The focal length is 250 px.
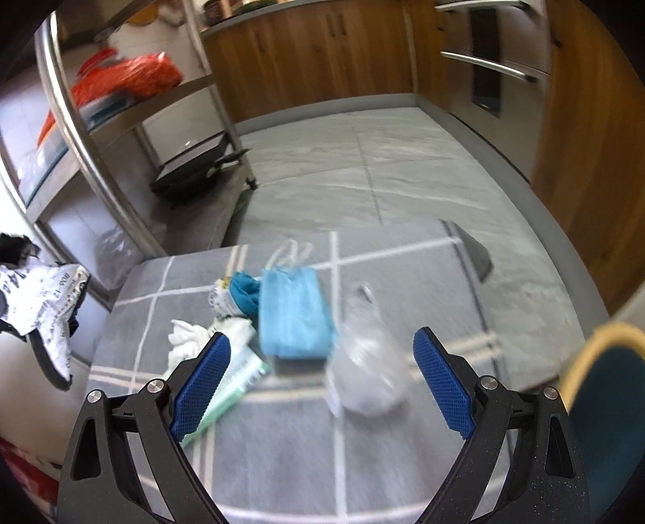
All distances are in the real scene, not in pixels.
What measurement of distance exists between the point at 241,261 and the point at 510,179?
77.4 cm

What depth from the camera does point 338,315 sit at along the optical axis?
22.6 centimetres

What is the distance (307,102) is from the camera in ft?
4.136

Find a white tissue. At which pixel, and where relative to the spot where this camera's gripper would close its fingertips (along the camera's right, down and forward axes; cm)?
(190, 338), offset (-12.9, 3.3, 7.8)

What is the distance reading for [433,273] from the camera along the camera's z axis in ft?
0.752

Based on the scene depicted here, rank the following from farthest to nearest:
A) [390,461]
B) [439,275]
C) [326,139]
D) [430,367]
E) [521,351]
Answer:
1. [326,139]
2. [521,351]
3. [439,275]
4. [390,461]
5. [430,367]

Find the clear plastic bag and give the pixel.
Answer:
(369, 375)

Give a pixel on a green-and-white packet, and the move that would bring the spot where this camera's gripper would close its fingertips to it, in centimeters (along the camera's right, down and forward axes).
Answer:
(234, 379), offset (-7.6, 5.9, 5.6)

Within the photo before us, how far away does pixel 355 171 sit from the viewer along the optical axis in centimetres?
81.5

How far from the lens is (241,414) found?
18.0cm

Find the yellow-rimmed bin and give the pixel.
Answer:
(596,387)

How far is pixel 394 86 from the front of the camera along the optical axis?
3.793ft

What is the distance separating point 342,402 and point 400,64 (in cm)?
160.8

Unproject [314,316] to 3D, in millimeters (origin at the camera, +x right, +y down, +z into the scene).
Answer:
(-7, 39, 192)

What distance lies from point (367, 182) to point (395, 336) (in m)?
0.656

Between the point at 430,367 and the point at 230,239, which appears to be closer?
the point at 430,367

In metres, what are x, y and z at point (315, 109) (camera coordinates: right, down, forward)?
(-0.048, -0.954, 1.287)

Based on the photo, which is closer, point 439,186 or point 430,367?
point 430,367

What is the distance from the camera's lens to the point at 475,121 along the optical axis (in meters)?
0.662

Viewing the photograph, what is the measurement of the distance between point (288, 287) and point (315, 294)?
2.4 centimetres

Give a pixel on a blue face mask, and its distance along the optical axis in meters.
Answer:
(294, 315), 0.192 meters

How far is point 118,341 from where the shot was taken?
24.8 centimetres
